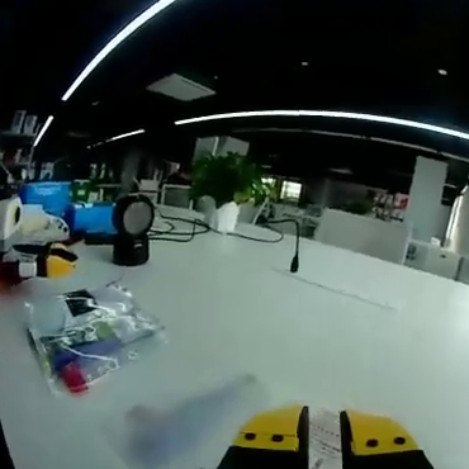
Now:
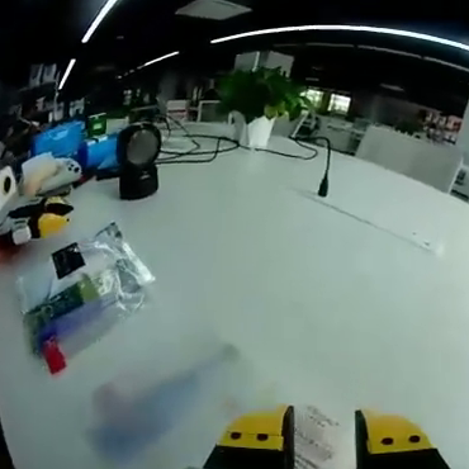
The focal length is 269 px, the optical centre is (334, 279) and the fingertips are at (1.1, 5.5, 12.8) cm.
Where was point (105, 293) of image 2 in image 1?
[122, 333]
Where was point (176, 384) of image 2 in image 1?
[204, 402]
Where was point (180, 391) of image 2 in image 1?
[208, 407]
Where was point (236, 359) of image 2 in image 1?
[254, 383]
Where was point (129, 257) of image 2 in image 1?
[140, 308]
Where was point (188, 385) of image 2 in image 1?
[215, 403]
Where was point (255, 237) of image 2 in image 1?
[246, 301]
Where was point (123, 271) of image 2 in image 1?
[136, 318]
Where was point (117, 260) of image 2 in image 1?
[130, 308]
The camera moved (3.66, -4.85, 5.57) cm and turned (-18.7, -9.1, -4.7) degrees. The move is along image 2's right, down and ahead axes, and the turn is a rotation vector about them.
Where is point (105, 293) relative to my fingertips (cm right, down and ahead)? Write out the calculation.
In image 1: (122, 333)
Lens distortion: too large to triangulate
Depth ≈ 18.6 cm
Right of the camera ≈ -21.8 cm
Down from the camera ≈ 1.3 cm
Offset = (right, down, depth) - fingertips = (-21.8, 1.3, 18.6) - (1.1, 5.5, 12.8) = (-22.9, -4.2, 5.8) cm
Between the fingers? no
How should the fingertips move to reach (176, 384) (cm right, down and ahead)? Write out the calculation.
In image 1: (204, 402)
Lens distortion: large, but it has little effect on this depth
With the camera's turn undone = (204, 402) rotated by (18.7, 9.1, 4.7) degrees = (256, 295)
Disparity in y = 295 - 384 = -89 px
Pixels from centre = 295 - 279 = 16 px
Depth = (focal length * move down - pixels from centre * move ahead) / disparity = (269 * (-4.85) - 16 * 5.57) / (-89) = (-1304.65 - 89.12) / (-89) = -1393.77 / (-89) = 15.7 cm
Right of the camera ≈ -11.3 cm
Down from the camera ≈ 7.5 cm
Offset = (right, down, depth) - fingertips = (-11.3, 7.5, 15.7) - (1.1, 5.5, 12.8) = (-12.4, 2.0, 2.9) cm
Between the fingers? no
